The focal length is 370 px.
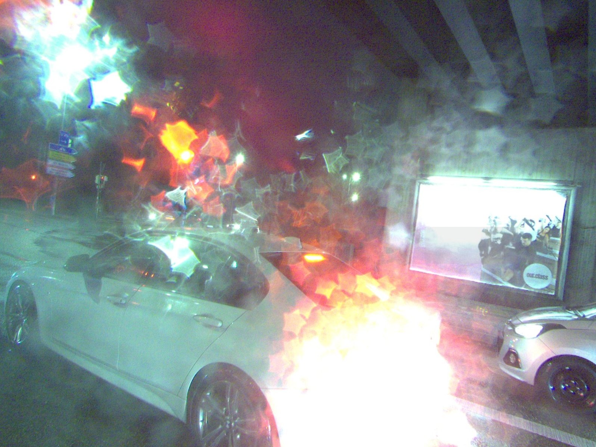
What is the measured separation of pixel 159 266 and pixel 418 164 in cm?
892

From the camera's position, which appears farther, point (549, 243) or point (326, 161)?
point (326, 161)

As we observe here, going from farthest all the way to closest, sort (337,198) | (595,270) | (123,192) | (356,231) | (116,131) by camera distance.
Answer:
(116,131), (123,192), (337,198), (356,231), (595,270)

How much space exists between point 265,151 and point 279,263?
26733 mm

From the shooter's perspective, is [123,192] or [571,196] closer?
[571,196]

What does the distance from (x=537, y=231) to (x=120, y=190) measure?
50804 millimetres

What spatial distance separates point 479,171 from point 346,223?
23.1 feet

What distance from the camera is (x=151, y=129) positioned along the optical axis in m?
68.4

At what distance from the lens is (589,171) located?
8.82m

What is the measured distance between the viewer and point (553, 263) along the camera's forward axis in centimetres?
896

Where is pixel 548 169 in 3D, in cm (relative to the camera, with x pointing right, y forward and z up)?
(639, 925, 131)

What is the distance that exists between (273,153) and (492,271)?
21490 millimetres

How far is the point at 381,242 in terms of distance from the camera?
1376cm

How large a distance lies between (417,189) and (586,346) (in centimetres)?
730

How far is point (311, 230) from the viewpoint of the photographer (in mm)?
17489

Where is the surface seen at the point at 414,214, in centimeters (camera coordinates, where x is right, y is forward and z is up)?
(343, 1072, 25)

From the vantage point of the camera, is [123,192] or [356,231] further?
[123,192]

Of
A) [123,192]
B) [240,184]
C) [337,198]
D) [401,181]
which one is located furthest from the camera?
[240,184]

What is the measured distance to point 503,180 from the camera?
914 centimetres

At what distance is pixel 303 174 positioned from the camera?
1190 inches

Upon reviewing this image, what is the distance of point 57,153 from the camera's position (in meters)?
24.8

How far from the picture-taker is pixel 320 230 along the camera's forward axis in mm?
17253

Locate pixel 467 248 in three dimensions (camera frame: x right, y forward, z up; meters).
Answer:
(4.67, 10.00, -0.66)
